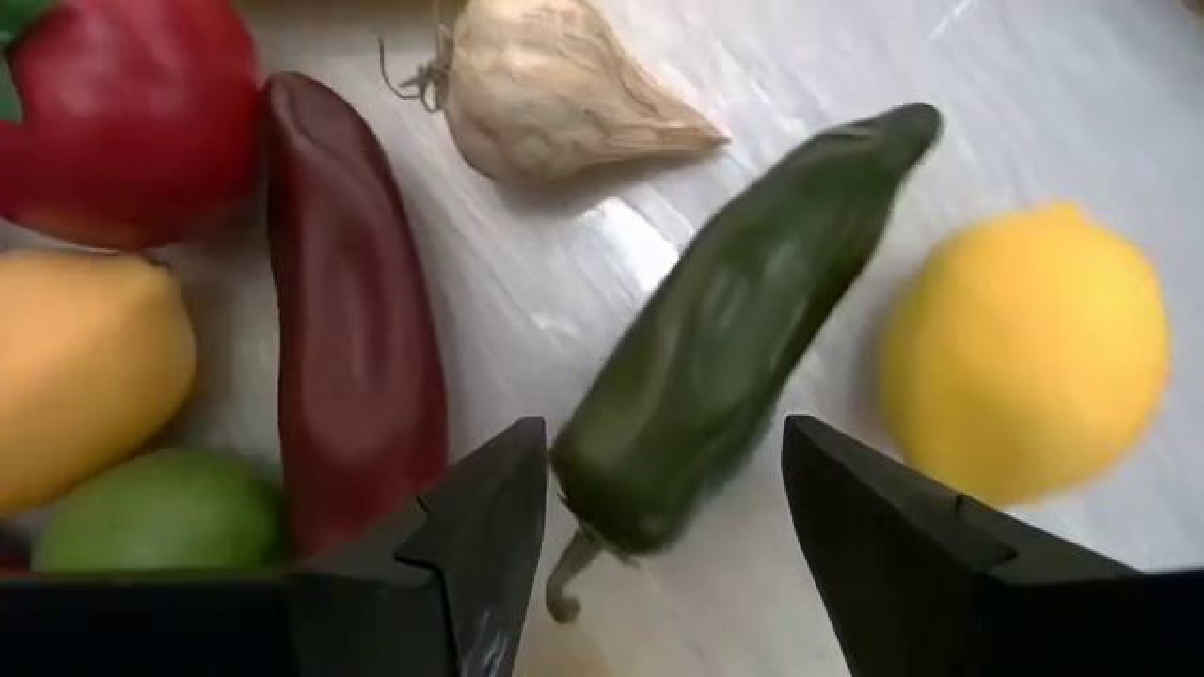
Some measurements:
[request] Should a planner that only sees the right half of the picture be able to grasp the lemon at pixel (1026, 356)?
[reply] yes
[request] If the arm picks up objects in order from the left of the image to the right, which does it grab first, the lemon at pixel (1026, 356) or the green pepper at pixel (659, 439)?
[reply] the green pepper
